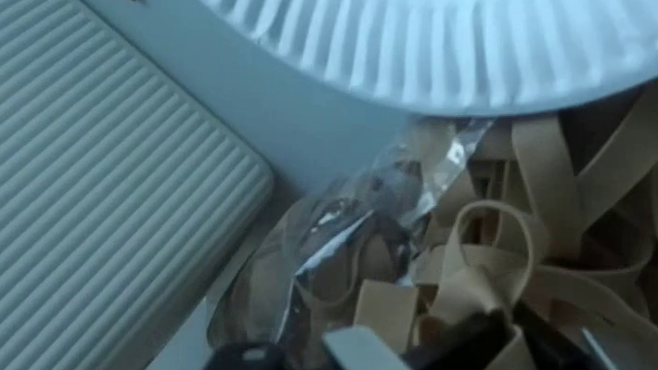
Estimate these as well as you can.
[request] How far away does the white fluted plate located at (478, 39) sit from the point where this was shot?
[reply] 6.7in
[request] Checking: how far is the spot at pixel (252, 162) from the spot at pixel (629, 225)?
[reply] 7.5in
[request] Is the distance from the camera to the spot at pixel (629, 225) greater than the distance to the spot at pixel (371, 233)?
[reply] No
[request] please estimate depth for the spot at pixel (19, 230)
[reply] 11.2in
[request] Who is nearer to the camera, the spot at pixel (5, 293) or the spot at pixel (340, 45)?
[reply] The spot at pixel (340, 45)
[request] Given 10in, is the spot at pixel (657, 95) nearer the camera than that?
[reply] Yes
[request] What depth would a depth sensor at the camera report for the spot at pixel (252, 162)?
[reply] 13.0in
